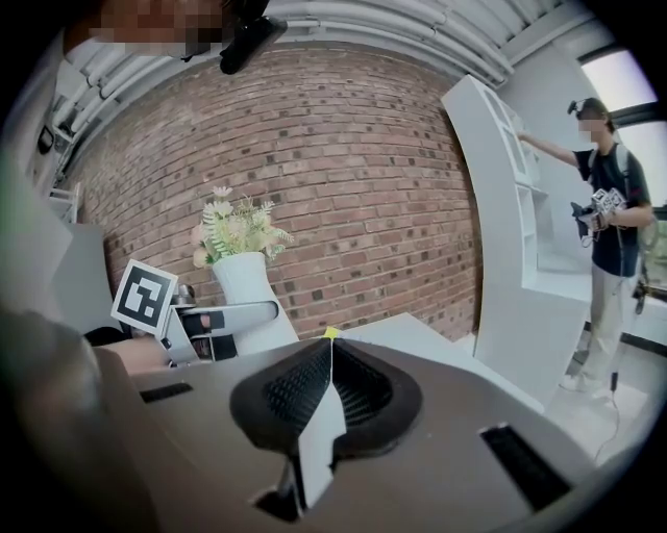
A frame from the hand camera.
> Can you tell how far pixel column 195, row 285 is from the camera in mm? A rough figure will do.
537
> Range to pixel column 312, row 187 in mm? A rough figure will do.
586
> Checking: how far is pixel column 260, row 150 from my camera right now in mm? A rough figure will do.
532
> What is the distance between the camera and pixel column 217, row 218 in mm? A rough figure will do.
183
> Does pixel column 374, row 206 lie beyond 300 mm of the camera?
yes
